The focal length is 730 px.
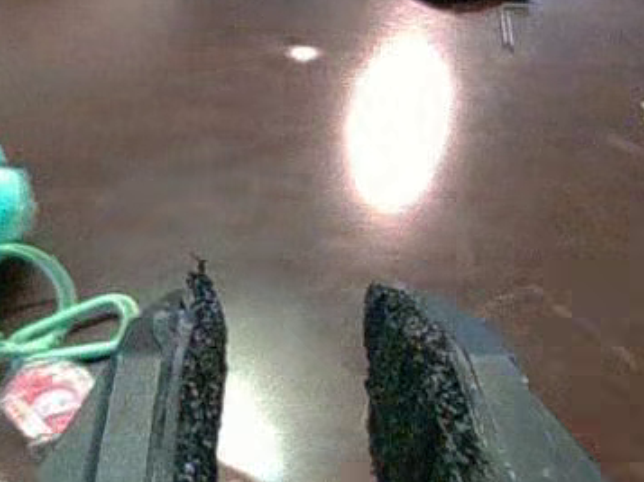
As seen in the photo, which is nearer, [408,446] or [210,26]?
[408,446]

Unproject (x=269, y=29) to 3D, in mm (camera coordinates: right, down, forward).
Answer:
(-32, -128, 441)

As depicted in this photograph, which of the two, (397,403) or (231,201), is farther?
(231,201)

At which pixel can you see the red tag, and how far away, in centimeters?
[51,398], 20.1 centimeters

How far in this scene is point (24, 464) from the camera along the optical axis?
0.187m

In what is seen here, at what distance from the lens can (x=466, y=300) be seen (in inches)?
10.09

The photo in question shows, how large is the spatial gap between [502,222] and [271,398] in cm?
12.9

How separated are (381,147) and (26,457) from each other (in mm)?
207

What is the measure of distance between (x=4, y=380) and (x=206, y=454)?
153 mm

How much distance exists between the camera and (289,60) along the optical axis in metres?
0.406

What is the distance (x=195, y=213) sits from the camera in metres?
0.284

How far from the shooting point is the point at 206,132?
337mm

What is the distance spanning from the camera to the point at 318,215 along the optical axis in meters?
0.290

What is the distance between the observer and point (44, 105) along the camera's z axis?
348 millimetres

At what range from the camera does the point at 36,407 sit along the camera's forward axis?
0.648ft

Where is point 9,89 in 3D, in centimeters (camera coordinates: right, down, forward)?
(-16.2, -7.9, 36.0)

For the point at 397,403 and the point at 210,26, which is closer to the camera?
the point at 397,403

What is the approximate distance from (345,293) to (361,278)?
0.034 ft
